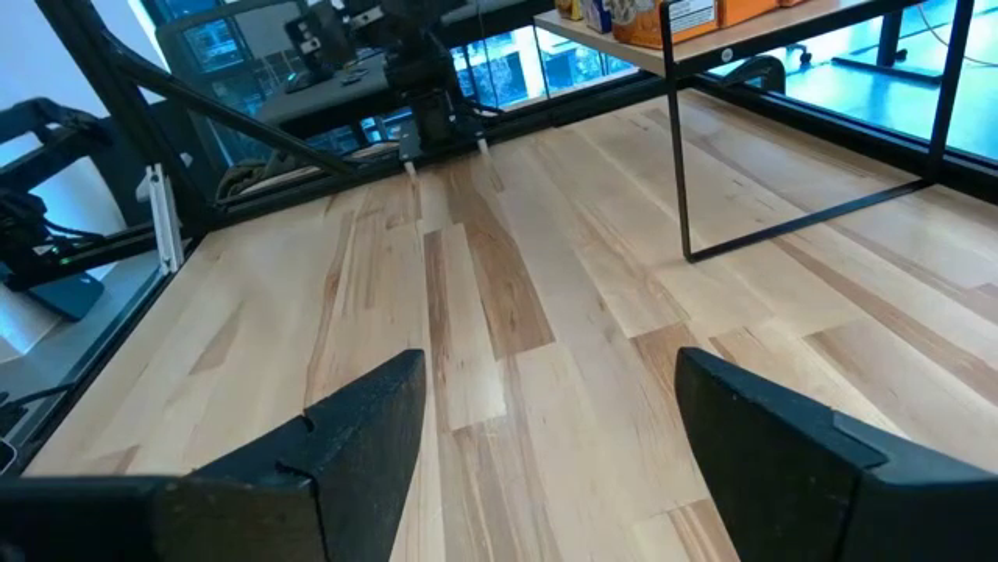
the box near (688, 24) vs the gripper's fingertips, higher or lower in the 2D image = Higher.
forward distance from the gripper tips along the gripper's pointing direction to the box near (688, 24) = 27.2 cm.
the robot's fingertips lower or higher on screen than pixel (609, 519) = Higher.
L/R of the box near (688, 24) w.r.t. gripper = Right.
